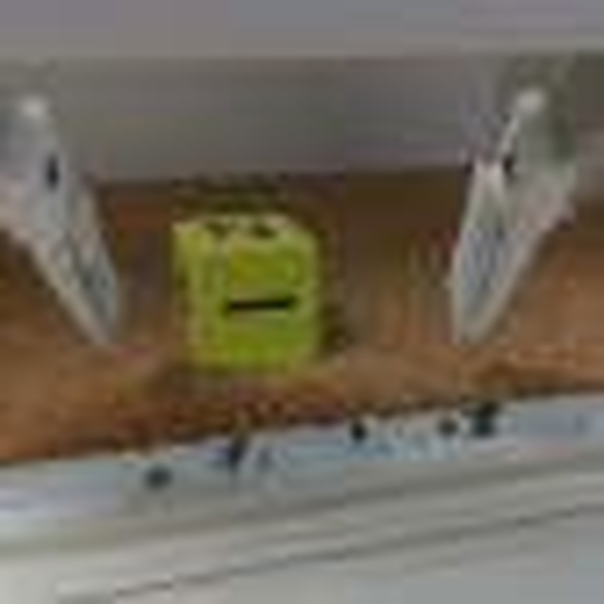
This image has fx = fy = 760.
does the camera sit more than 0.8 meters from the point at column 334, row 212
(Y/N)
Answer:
N
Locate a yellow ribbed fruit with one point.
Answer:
I don't see the yellow ribbed fruit anywhere in the frame.
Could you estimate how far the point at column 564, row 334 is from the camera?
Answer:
The depth is 0.232 meters.
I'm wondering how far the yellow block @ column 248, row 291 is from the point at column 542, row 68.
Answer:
Around 0.354 meters.
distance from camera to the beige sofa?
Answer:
I can't find the beige sofa in this picture.
